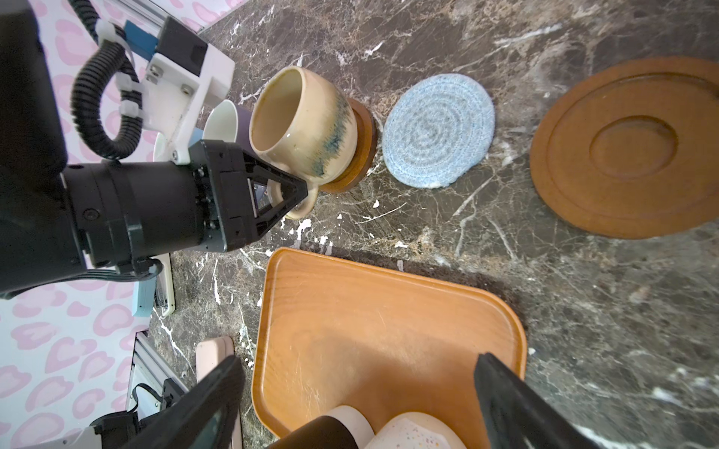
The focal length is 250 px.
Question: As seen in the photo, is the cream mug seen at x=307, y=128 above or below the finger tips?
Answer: above

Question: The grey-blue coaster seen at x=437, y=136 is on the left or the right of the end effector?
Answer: right

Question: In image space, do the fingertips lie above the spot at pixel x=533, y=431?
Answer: yes

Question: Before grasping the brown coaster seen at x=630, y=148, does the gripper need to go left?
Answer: no

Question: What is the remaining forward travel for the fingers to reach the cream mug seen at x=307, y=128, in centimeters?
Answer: 16.5 cm

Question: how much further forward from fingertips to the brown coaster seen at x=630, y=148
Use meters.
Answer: 0.106 m

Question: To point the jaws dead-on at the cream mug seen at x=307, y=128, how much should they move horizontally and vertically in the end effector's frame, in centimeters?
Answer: 4.0 cm left, 6.0 cm up

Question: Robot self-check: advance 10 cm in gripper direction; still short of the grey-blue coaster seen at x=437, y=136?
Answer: yes

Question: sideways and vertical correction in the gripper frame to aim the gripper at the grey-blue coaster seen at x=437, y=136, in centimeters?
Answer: 8.0 cm right, 5.0 cm up

